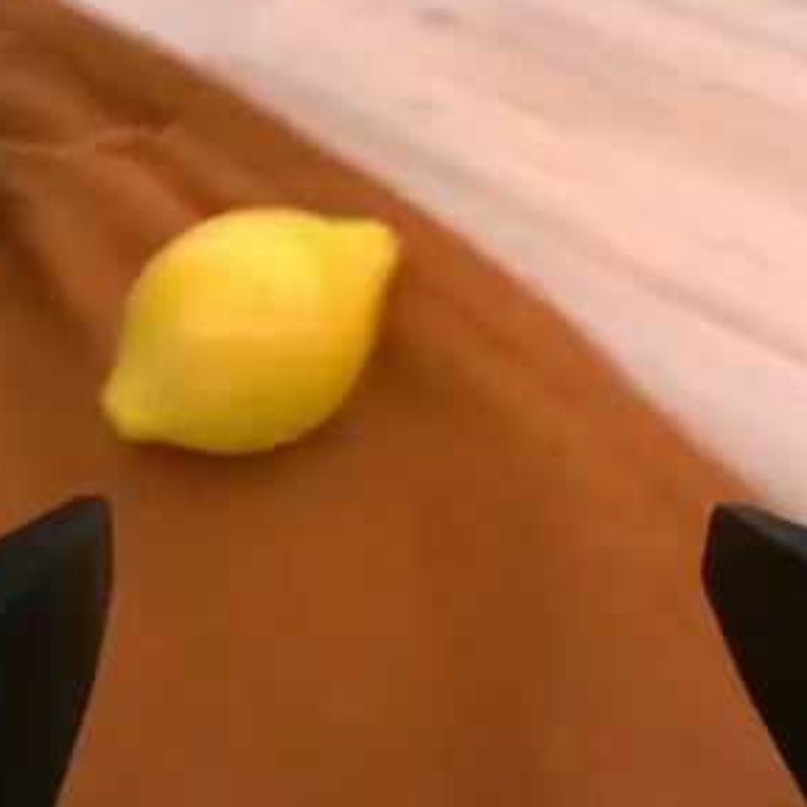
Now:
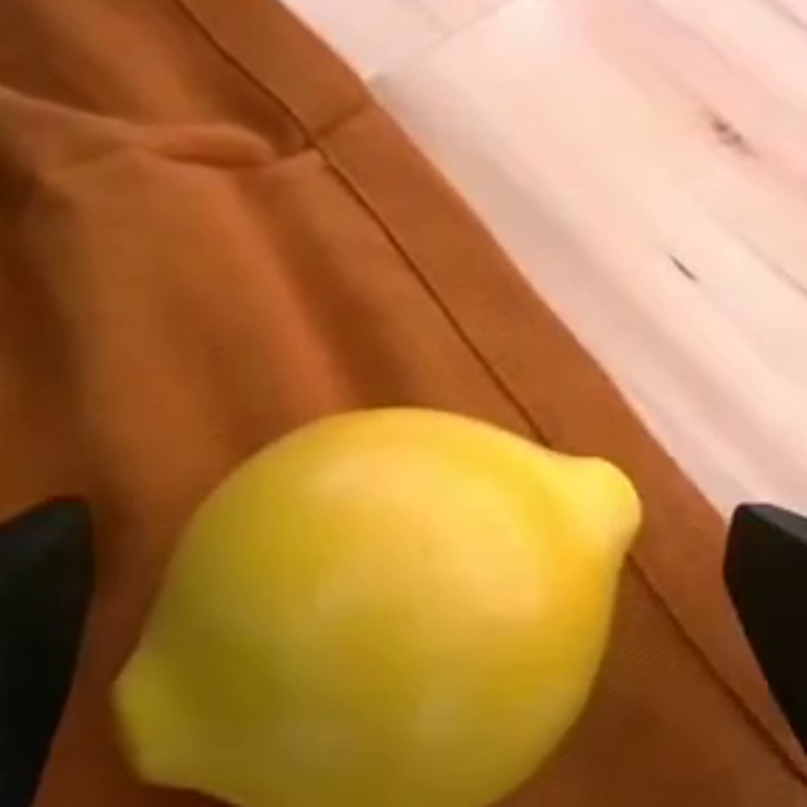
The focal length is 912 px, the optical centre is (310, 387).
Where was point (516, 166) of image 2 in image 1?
[307, 87]
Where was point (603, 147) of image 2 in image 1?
[360, 56]
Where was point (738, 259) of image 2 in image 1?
[458, 94]
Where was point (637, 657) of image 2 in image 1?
[419, 326]
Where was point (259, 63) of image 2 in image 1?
[127, 79]
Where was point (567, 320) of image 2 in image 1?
[355, 165]
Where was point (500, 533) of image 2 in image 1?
[280, 253]
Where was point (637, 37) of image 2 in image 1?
out of view
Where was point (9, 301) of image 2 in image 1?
[9, 259]
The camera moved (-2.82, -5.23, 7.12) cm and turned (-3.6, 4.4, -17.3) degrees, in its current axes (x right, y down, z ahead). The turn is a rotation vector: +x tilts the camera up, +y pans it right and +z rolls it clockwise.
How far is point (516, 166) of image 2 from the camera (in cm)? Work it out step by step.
Match in image 1: (307, 87)
Lens distortion: small
Corrected for the turn = (307, 87) rotated by (3.6, -4.4, 17.3) degrees = (337, 26)
Parallax in x = 337 - 516 = -179 px
Pixels from centre = 337 - 310 = 27 px
Depth = (focal length × move right - pixels from centre × move ahead) / parallax = (912 × (-2.82) - 27 × 7.12) / (-179) = (-2571.84 - 192.24) / (-179) = -2764.08 / (-179) = 15.4 cm
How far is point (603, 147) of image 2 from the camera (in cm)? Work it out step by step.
Match in image 1: (360, 56)
Lens distortion: small
Corrected for the turn = (360, 56) rotated by (3.6, -4.4, 17.3) degrees = (398, 13)
Parallax in x = 398 - 603 = -205 px
Pixels from centre = 398 - 310 = 88 px
Depth = (focal length × move right - pixels from centre × move ahead) / parallax = (912 × (-2.82) - 88 × 7.12) / (-205) = (-2571.84 - 626.56) / (-205) = -3198.4 / (-205) = 15.6 cm
